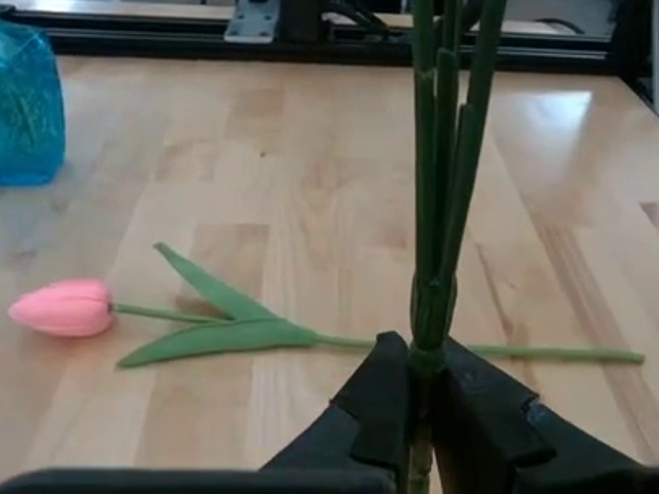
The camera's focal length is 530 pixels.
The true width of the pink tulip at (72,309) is 28 millimeters.
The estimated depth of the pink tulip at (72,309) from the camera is 265 millimeters.
